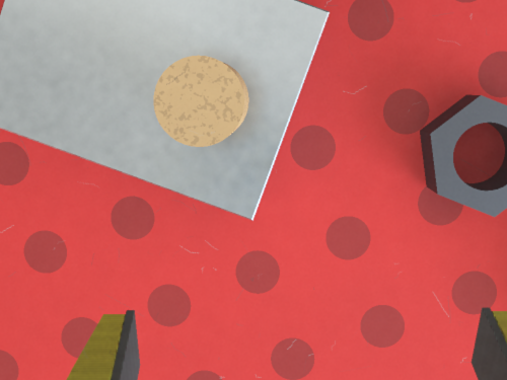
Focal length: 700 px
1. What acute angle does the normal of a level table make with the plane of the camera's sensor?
~81°
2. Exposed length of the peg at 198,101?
~2.8 cm
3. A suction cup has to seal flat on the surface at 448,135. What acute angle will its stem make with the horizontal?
~90°
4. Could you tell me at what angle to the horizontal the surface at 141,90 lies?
~0°
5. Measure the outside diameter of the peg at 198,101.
~2.8 cm
